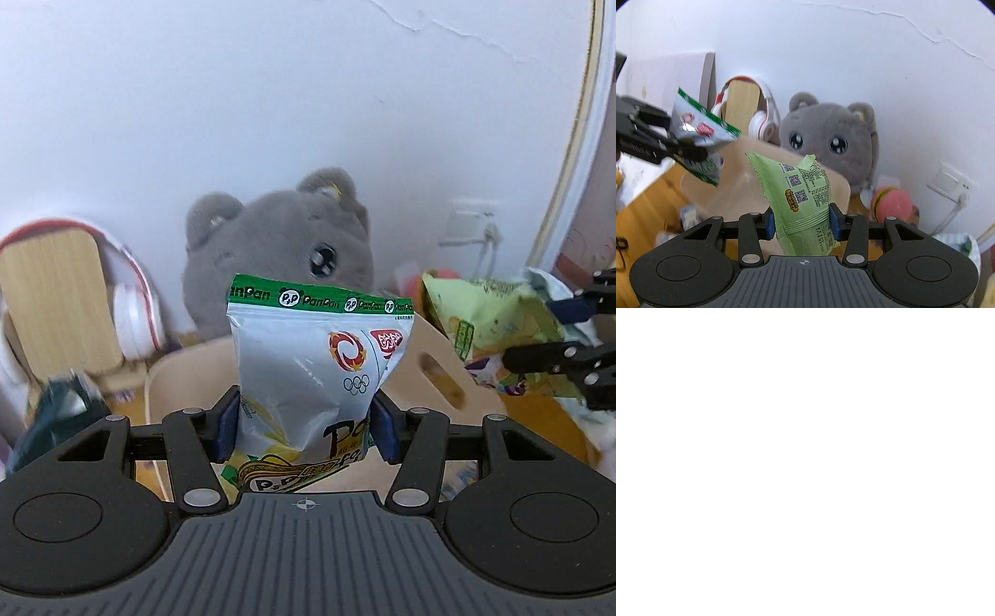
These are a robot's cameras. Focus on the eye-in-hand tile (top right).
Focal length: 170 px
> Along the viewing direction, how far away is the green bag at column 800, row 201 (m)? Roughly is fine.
0.12 meters or so.
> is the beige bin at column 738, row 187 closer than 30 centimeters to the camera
nope
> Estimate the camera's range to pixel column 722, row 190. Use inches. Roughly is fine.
That's 16 inches.
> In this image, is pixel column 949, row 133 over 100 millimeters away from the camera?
yep
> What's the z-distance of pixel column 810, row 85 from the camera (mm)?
415 millimeters from the camera.
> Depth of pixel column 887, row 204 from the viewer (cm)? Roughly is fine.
Somewhere near 34 centimeters.
